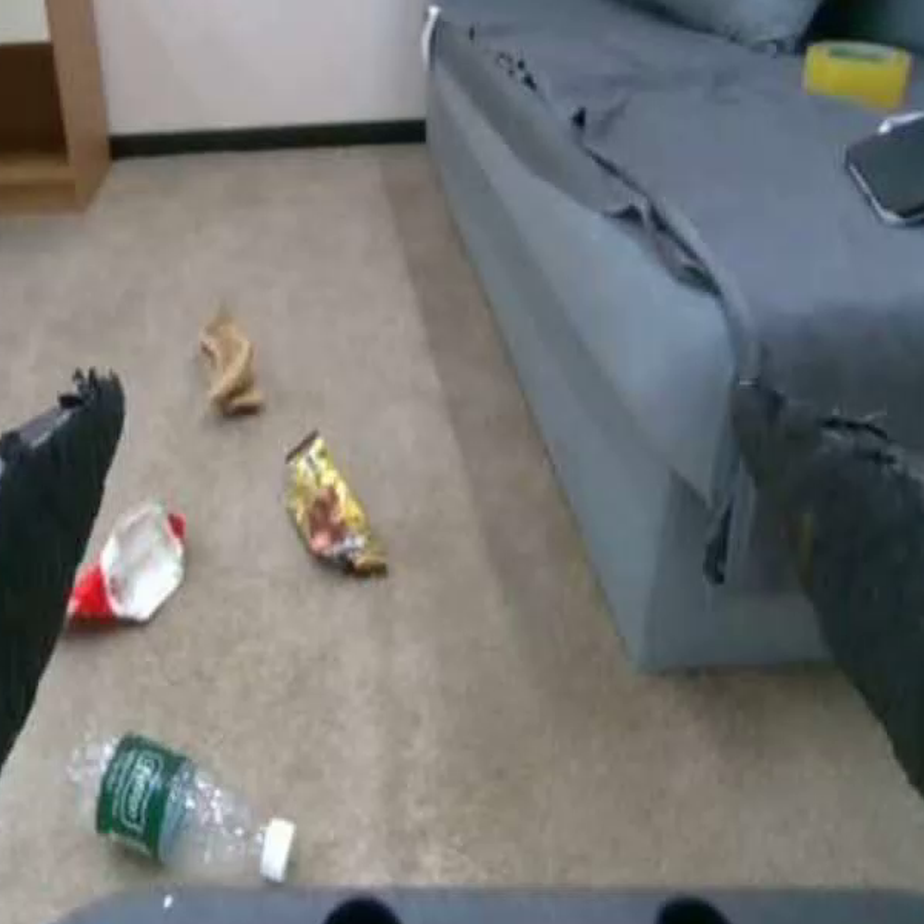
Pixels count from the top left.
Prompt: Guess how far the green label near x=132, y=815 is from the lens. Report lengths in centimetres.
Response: about 55.5 centimetres

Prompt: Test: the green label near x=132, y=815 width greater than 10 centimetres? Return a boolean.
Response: false

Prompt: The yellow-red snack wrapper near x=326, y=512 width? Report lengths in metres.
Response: about 0.072 metres

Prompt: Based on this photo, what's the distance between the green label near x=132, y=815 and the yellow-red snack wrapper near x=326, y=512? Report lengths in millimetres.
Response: about 359 millimetres

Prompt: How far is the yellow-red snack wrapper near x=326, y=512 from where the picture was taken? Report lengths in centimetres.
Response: about 86.3 centimetres

